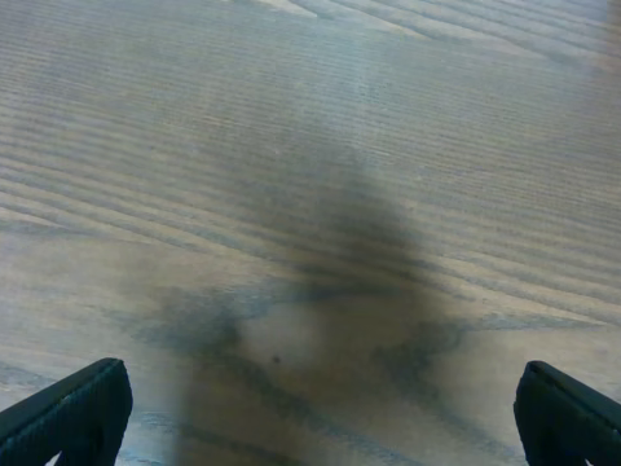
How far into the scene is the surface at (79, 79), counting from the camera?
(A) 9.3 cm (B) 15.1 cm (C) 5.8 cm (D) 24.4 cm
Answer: (D) 24.4 cm
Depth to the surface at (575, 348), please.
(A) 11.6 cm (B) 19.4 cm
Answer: (B) 19.4 cm
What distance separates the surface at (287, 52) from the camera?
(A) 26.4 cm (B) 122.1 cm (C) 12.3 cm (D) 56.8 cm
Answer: (A) 26.4 cm
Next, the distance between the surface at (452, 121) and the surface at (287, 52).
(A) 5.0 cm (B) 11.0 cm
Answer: (B) 11.0 cm
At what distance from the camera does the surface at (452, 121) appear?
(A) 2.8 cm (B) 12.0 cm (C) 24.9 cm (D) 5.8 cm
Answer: (C) 24.9 cm
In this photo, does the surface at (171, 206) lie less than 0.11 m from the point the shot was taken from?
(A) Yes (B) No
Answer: (B) No
